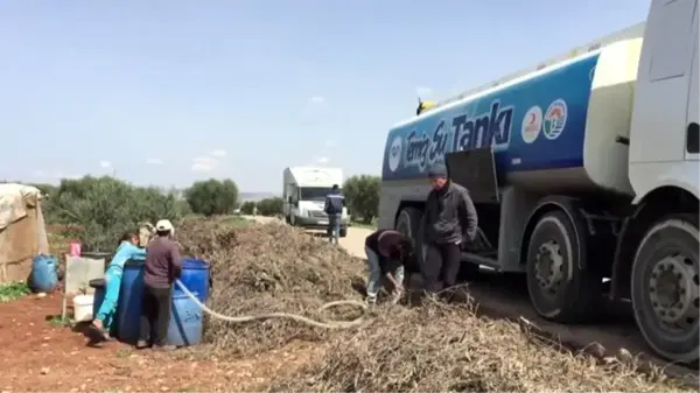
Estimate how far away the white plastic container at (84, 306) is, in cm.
802.3
